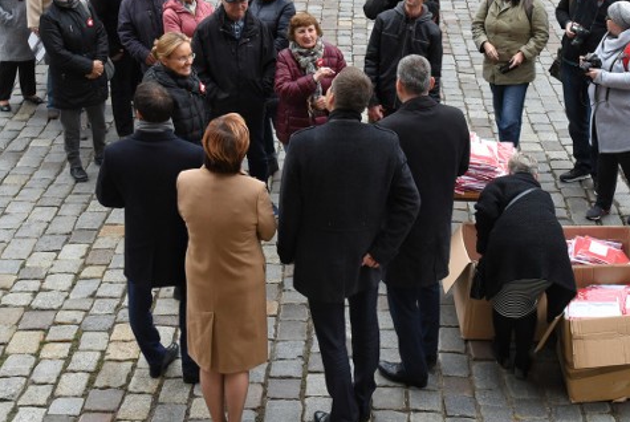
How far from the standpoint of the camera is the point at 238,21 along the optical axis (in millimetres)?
7188

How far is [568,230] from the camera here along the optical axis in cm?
627

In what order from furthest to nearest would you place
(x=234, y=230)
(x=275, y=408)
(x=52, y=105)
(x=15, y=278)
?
(x=52, y=105)
(x=15, y=278)
(x=275, y=408)
(x=234, y=230)

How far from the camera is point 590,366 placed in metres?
5.30

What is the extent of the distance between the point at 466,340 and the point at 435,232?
1.05 metres

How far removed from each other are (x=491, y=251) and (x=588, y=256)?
1016 mm

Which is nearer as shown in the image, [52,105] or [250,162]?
[250,162]

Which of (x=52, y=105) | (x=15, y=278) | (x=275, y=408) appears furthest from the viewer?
(x=52, y=105)

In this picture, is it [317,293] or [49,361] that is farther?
[49,361]

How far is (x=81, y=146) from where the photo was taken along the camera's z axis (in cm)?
894

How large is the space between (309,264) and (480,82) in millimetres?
5747

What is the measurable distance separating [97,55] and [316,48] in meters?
2.06

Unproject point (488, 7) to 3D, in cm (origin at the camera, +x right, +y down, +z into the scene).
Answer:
(132, -155, 778)

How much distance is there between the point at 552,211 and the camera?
17.6ft

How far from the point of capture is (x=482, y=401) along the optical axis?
559 centimetres

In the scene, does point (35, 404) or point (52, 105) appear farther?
point (52, 105)

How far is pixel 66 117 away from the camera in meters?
8.22

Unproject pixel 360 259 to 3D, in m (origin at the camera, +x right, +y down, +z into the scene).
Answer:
(0.21, 0.23, 4.87)

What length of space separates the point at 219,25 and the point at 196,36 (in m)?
0.18

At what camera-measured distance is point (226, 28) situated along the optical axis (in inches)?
284

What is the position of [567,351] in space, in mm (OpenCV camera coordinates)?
(1318, 733, 5401)

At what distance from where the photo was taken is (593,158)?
797 centimetres

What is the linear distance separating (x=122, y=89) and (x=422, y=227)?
13.8ft
